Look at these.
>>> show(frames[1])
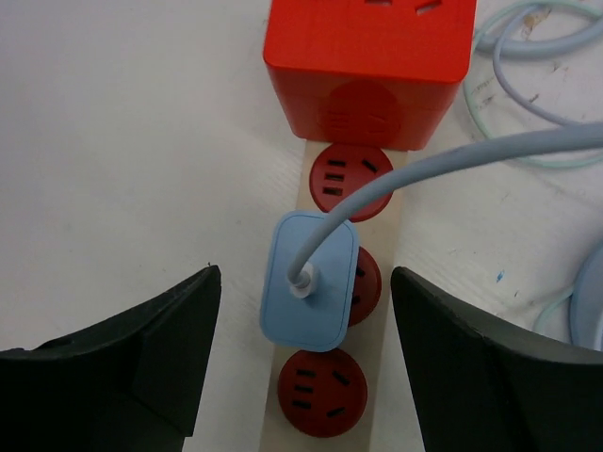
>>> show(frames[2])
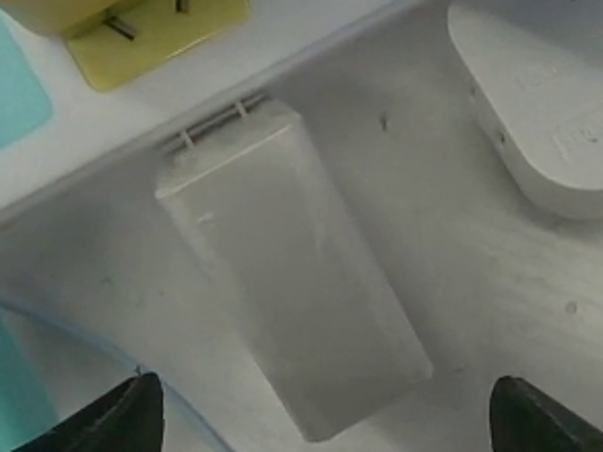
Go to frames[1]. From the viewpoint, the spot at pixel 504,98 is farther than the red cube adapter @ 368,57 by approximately 85 mm.
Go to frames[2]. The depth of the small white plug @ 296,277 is 148 mm.
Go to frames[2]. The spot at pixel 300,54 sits 152 mm from the camera.
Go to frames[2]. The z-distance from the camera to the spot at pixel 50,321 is 232 mm.
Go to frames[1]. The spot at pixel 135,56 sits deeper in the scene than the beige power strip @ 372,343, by 58 mm.
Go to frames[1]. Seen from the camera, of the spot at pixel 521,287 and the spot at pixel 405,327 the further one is the spot at pixel 521,287.
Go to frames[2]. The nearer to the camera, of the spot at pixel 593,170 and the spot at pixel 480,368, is the spot at pixel 593,170.
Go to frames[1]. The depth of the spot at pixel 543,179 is 177 mm.
